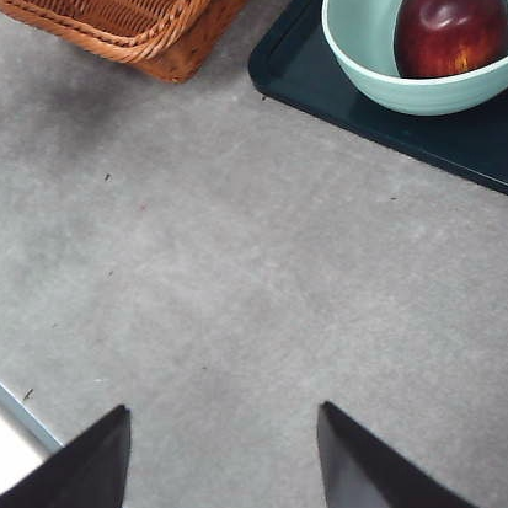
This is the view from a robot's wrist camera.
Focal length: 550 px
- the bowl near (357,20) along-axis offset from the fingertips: 0.25 m.
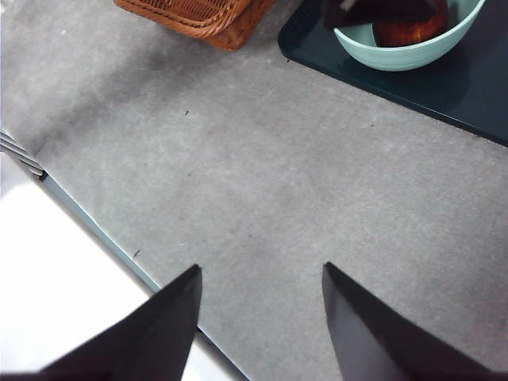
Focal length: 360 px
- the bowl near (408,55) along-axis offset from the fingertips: 0.18 m.
